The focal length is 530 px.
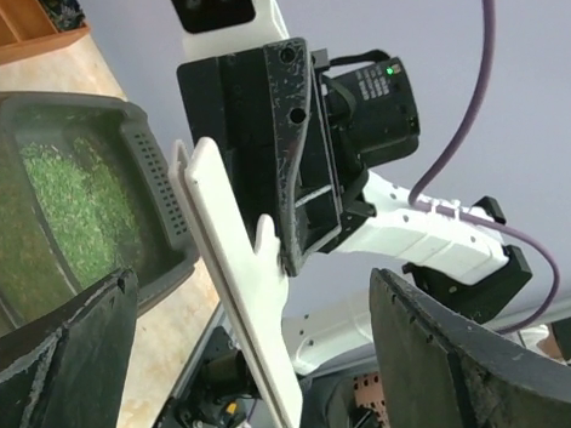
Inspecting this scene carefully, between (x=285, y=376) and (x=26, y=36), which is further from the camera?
(x=26, y=36)

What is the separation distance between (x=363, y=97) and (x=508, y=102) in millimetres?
578

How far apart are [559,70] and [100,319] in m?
0.865

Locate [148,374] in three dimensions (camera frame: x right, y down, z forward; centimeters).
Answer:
(-17.2, 20.0, 64.6)

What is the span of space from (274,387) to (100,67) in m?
0.747

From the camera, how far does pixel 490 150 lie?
2.860 feet

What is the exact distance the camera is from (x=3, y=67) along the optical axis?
615mm

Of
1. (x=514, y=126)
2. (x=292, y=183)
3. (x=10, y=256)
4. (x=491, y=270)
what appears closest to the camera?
(x=292, y=183)

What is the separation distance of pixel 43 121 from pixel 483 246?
19.67 inches

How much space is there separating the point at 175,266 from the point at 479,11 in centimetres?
57.9

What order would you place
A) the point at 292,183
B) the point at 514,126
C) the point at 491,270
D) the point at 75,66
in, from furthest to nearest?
the point at 514,126, the point at 75,66, the point at 491,270, the point at 292,183

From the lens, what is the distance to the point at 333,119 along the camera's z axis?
0.349 m

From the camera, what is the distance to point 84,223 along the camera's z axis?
63.0cm

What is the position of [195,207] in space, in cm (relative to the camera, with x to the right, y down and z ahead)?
(-2.5, -0.2, 14.2)

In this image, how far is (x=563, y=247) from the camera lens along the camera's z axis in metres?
0.916

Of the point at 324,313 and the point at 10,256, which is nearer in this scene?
the point at 10,256

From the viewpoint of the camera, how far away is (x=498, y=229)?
53.6cm

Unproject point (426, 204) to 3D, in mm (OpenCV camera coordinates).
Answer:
(127, -9, 486)

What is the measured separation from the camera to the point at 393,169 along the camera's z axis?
904 mm

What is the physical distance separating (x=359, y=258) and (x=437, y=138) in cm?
26.2

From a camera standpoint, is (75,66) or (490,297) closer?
(490,297)

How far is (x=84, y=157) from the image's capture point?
26.87 inches

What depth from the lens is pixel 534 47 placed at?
2.629 ft
